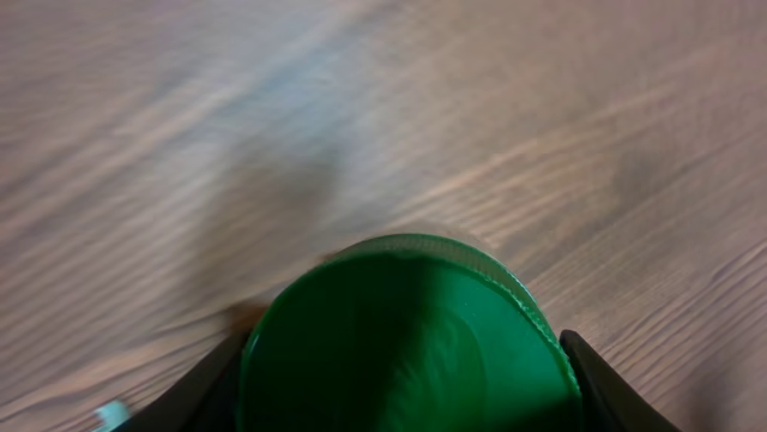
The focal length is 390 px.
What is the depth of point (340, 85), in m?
0.224
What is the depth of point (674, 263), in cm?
29.6
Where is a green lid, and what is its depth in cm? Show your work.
Pixel: (403, 342)
Edges: (253, 333), (551, 332)
Size in the image = √((551 - 253)² + (333 - 332)²) = 298 px
Actual size ≈ 5.6 cm
Depth = focal length × actual size / size in the image = 390 × 5.6 / 298 = 7.3 cm
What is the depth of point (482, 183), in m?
0.252
